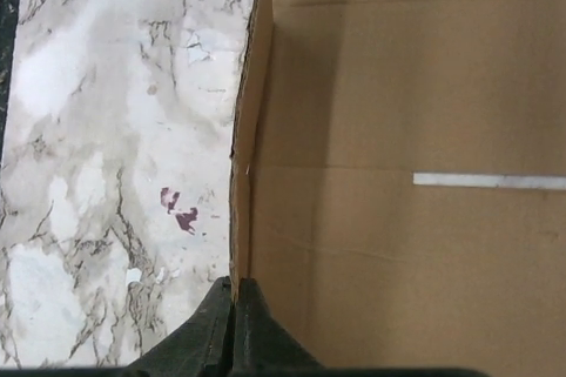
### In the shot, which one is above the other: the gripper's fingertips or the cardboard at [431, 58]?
the cardboard at [431, 58]

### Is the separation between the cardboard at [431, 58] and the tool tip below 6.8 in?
yes

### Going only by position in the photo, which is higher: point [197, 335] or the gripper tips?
the gripper tips

